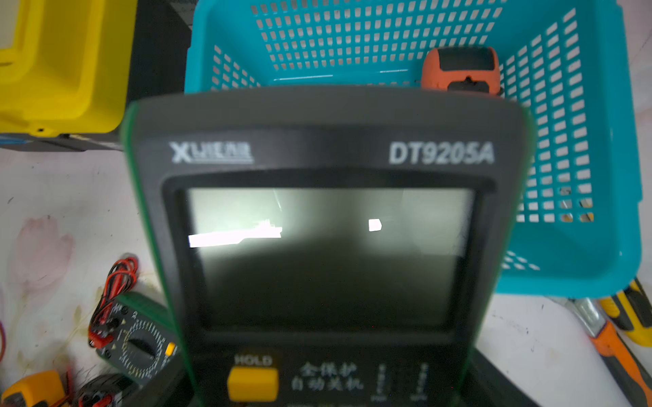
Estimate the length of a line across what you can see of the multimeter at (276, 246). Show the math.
Real span ≈ 8.4 cm
Edges: (151, 246), (505, 246)
Apparent span = 505 - 151 = 354 px
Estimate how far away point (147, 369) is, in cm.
28.6
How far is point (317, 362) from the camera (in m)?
0.062
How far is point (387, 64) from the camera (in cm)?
28.1
